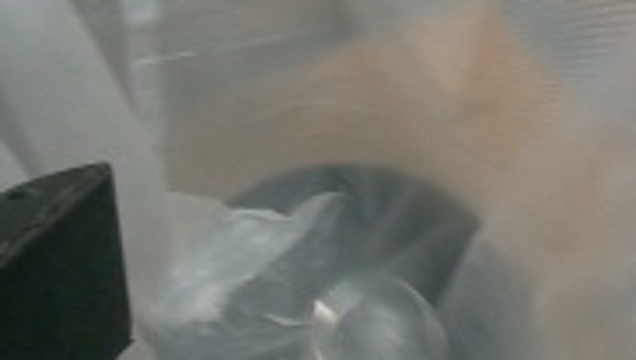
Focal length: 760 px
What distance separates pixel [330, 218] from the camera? around 39.2 centimeters
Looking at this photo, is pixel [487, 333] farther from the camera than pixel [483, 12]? yes
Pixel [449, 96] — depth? around 30.4 centimeters
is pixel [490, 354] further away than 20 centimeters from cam yes
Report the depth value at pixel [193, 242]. around 38.1 centimeters
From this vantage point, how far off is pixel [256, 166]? around 37.3 centimeters
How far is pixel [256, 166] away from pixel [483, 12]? around 15.2 centimeters
